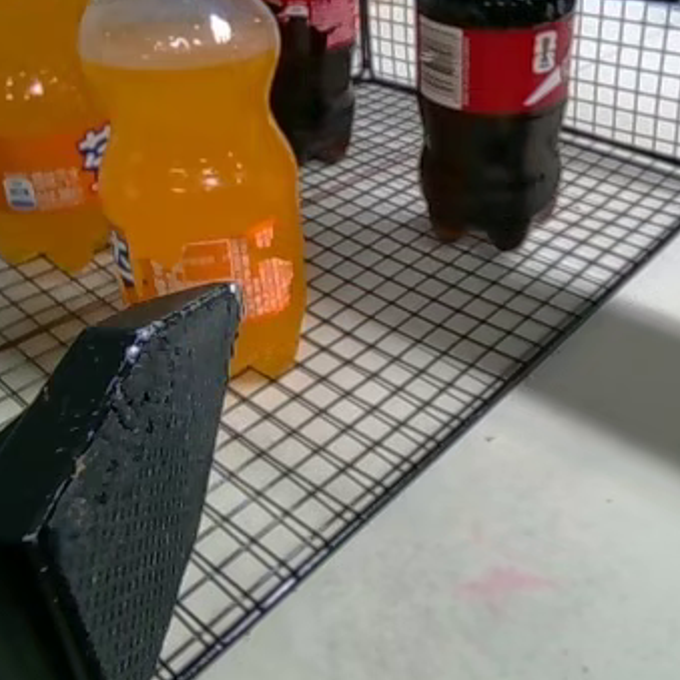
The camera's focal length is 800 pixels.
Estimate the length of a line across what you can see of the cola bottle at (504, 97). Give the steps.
Actual size ~ 5.6 cm
Opposite edges: (417, 90), (563, 103)
Apparent size = sqrt((563 - 417)**2 + (103 - 90)**2) = 147 px
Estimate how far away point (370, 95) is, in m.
0.501
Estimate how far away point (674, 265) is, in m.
0.347
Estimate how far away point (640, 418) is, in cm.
26.7
